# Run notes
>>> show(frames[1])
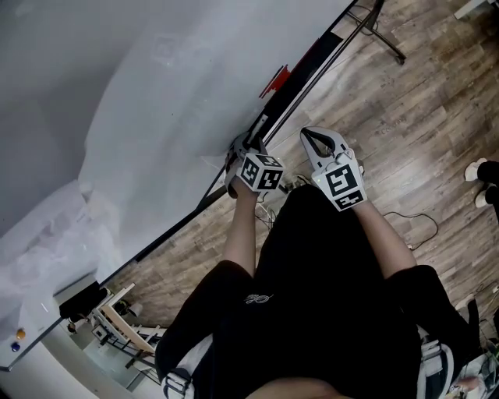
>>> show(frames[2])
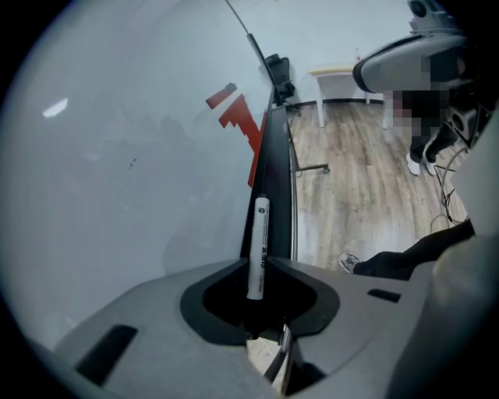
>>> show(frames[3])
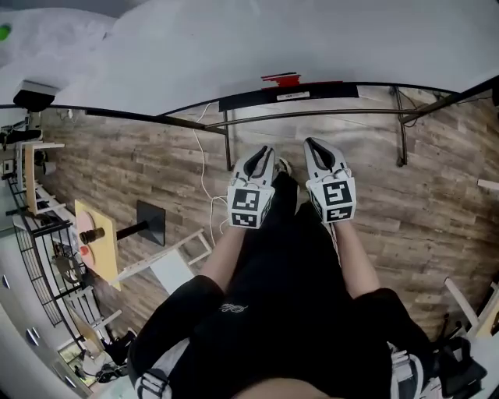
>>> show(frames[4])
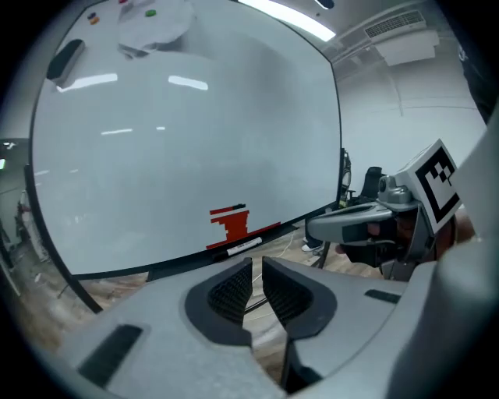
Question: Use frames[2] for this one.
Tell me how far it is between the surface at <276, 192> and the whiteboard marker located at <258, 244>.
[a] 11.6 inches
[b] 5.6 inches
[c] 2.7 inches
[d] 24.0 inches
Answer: c

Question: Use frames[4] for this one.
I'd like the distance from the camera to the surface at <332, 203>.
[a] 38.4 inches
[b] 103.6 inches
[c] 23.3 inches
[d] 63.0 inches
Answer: c

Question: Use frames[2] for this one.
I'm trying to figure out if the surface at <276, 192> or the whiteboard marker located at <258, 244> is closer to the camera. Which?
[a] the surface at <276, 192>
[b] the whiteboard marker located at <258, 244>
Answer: b

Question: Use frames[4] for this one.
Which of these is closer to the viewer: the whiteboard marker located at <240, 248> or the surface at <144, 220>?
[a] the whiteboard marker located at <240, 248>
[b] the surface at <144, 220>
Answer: b

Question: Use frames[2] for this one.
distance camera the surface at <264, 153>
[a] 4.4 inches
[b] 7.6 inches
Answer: b

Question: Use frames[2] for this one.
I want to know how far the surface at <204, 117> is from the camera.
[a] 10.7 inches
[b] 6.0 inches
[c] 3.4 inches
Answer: c

